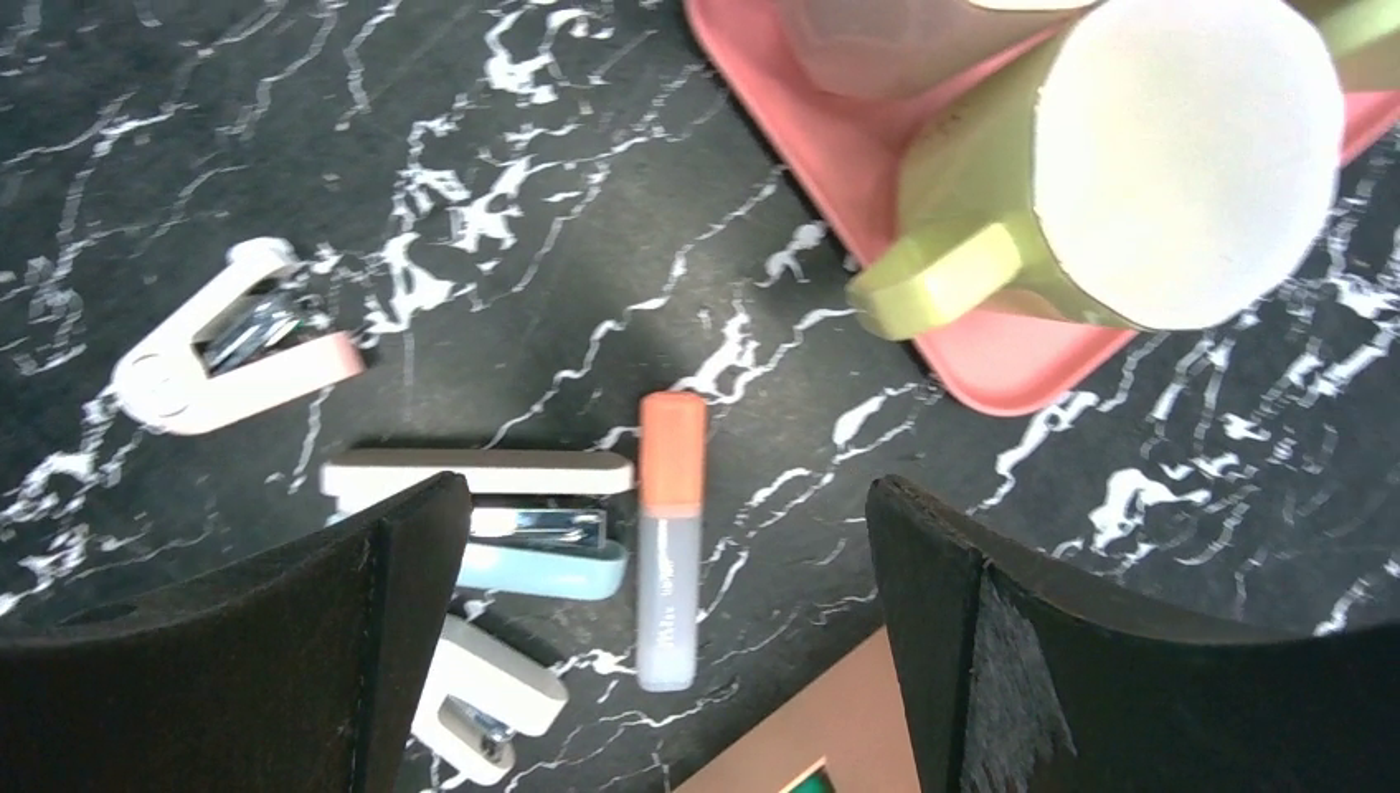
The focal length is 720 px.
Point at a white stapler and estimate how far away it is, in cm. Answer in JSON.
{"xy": [230, 359], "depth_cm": 23.3}
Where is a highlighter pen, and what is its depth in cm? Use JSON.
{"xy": [672, 408], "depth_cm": 26.0}
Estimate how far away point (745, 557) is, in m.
0.290
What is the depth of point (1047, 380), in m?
0.290
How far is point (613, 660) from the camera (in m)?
0.289
